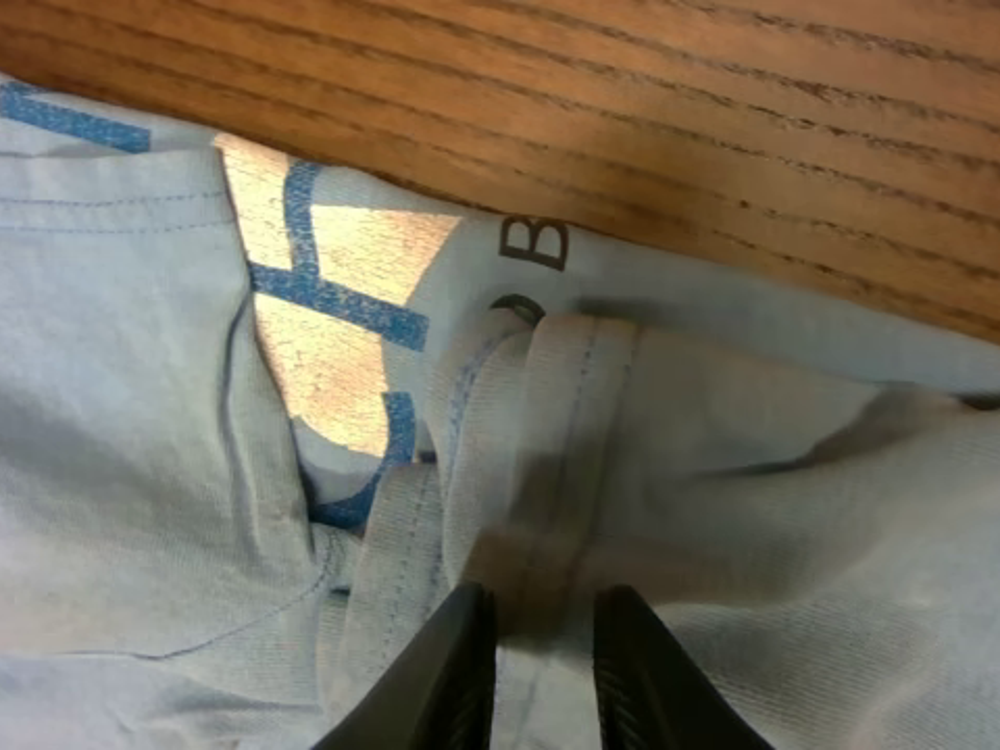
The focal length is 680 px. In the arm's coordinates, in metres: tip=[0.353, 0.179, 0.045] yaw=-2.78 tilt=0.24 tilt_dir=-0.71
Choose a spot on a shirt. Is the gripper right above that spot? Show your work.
Shirt: pixel (821, 544)
Where the gripper would land: (557, 542)
Offset right in the image ≈ 0.045 m
Offset up in the image ≈ 0.001 m
Image right, in the arm's axes = (cos(yaw), sin(yaw)) = (cos(-2.78), sin(-2.78)) = (-0.935, -0.354)
Image up, in the arm's axes = (-sin(yaw), cos(yaw)) = (0.354, -0.935)
Move = offset right × image right + offset up × image up = 0.045 × (-0.935, -0.354) + 0.001 × (0.354, -0.935) = (-0.042, -0.017) m
Target = tip + move = (0.353, 0.179) + (-0.042, -0.017) = (0.311, 0.162) m
Distance to move = √((-0.042)² + (-0.017)²) = 0.045 m
Lined up (within 0.02 m)? 0.045 ≥ 0.02, so no
